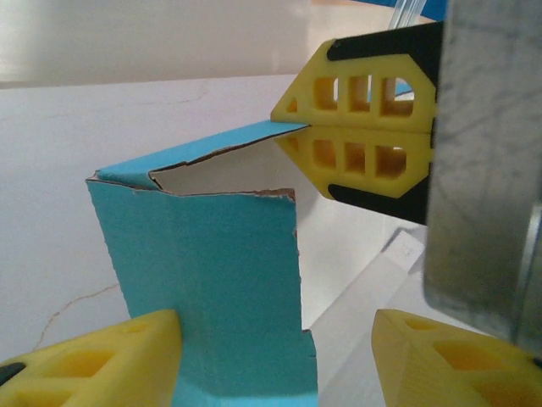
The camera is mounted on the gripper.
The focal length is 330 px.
> What is the Euclidean distance between the point at (122, 342) and the point at (340, 147) in millimeters? Use a full sentence.
The actual distance between the point at (122, 342) and the point at (340, 147) is close to 81 mm.
> Tell me the distance from the camera to the point at (131, 179). I need it in millimeters. Use a full sentence.
Looking through the camera, the point at (131, 179) is about 79 mm away.
> Work out how far the point at (43, 308) is from the camera's viewpoint. I need it in millimeters. Use a full sentence.
From the viewpoint of this photo, the point at (43, 308) is 177 mm away.
> Determine the distance from the point at (336, 78) to the point at (43, 308). I need it in millimeters. Use a full sentence.
The distance separating the point at (336, 78) and the point at (43, 308) is roughly 187 mm.
